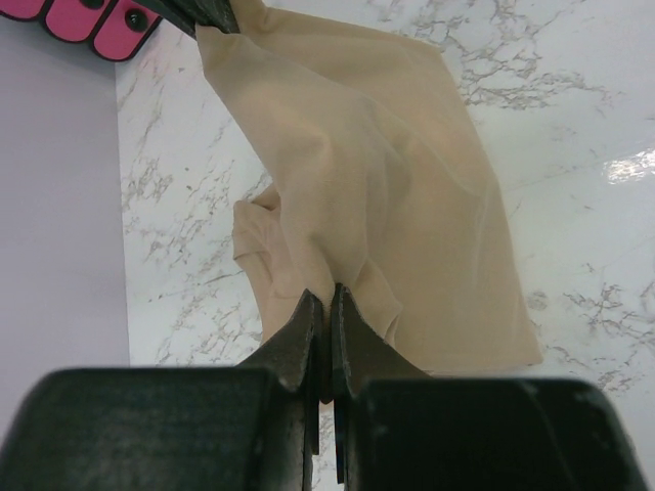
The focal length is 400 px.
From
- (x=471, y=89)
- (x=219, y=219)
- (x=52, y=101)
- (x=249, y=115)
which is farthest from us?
(x=52, y=101)

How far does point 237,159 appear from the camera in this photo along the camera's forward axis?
0.455 m

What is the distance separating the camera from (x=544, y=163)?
0.882ft

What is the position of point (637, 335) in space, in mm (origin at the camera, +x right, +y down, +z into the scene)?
(179, 52, 234)

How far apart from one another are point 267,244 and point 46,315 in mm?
319

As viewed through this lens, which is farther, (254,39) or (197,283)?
(197,283)

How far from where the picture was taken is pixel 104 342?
0.544 m

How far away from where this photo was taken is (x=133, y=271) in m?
0.575

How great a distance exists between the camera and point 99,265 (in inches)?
22.20

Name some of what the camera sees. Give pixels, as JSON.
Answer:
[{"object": "tan t-shirt", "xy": [389, 194]}]

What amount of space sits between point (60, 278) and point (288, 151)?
0.509m

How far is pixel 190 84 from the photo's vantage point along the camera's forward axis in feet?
1.713

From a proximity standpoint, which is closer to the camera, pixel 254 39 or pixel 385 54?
pixel 254 39

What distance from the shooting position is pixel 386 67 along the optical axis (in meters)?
0.245

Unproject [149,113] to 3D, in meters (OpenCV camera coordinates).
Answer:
(-0.266, -0.195, 0.578)

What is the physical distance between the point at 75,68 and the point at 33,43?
0.054 m

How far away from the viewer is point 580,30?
261 millimetres

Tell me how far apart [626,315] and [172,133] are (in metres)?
0.532
